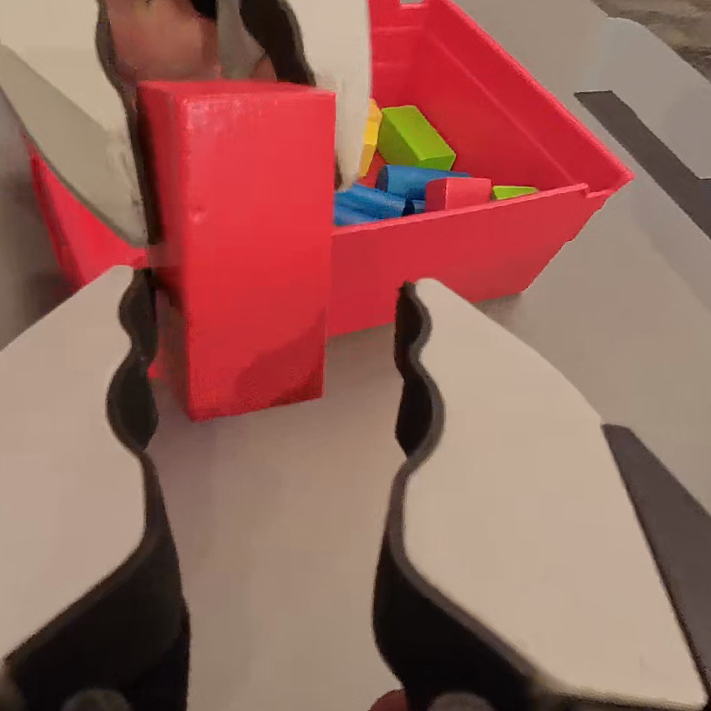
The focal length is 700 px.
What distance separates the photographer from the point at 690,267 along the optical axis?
1.783 ft

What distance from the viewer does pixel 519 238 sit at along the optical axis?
399mm

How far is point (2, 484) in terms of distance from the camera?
0.250 ft

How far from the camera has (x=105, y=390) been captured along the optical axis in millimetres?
92

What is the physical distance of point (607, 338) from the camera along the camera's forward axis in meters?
0.471

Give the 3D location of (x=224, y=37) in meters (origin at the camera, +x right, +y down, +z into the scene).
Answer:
(-0.034, -0.081, 0.173)

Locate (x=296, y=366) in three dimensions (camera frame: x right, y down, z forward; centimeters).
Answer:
(-1.3, 0.2, 14.2)

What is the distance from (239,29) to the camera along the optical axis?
16.5cm

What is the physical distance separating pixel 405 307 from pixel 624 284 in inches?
16.89

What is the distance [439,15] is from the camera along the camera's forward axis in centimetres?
49.6

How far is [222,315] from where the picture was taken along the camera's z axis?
0.129 meters

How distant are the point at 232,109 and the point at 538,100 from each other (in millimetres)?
372

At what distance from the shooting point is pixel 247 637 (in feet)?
0.968

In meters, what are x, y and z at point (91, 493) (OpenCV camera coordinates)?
(-0.030, 0.016, 0.077)
